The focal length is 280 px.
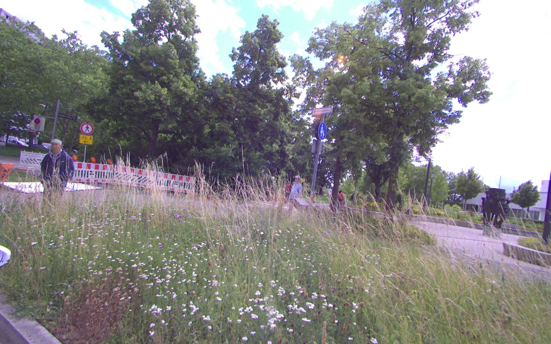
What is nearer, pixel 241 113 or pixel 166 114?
pixel 166 114

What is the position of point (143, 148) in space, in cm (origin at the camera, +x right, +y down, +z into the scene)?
(-1011, -232, 2157)

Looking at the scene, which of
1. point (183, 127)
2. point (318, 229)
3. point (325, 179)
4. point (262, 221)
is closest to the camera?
point (318, 229)

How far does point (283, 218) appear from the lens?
15.0 feet

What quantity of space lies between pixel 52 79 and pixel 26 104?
11.3ft

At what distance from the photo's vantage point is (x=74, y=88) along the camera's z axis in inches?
1324

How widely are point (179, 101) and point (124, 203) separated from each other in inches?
539

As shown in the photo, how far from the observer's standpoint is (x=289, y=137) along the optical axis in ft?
63.4

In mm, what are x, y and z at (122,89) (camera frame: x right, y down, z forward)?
(-8506, -4781, 15661)

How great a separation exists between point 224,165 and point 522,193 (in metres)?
33.3

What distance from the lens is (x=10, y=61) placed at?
91.9 feet

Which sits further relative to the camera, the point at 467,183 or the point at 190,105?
the point at 467,183

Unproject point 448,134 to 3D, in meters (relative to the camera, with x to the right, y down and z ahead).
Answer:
(15.03, -3.82, 24.85)

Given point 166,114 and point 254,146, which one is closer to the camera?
point 166,114

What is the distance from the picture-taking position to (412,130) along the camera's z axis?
12.8m

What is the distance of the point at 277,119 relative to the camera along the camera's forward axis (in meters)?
19.6

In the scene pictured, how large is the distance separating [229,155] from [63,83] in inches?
1114

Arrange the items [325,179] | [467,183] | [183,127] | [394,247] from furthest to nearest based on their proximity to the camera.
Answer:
[325,179] > [467,183] > [183,127] > [394,247]

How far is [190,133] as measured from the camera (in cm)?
1722

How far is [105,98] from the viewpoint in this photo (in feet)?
52.3

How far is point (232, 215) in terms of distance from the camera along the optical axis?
5.92m

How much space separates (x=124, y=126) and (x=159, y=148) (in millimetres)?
2986

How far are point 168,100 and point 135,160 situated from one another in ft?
19.4
